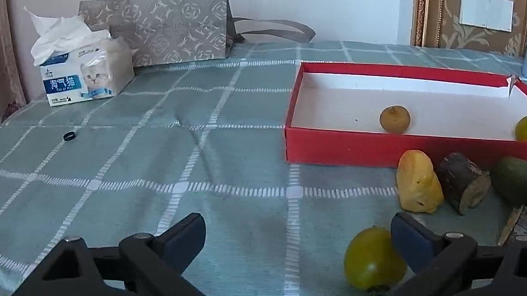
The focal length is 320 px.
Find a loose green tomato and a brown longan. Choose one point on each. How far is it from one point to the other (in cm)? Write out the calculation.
Loose green tomato: pixel (373, 264), depth ≈ 14.9 cm
Brown longan: pixel (395, 118), depth ≈ 29.3 cm
Offset in the image plane ≈ 9.9 cm
Depth offset = 29.3 - 14.9 = 14.4 cm
Straight-line distance = √(offset in the image plane² + depth offset²) = √(9.9² + 14.4²) = 17.5 cm
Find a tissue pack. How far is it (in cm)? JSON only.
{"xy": [84, 69], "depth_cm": 37.6}
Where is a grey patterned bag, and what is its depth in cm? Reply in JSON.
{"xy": [164, 27], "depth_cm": 49.3}
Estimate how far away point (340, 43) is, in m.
0.647
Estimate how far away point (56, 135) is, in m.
0.312
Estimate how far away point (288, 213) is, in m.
0.221
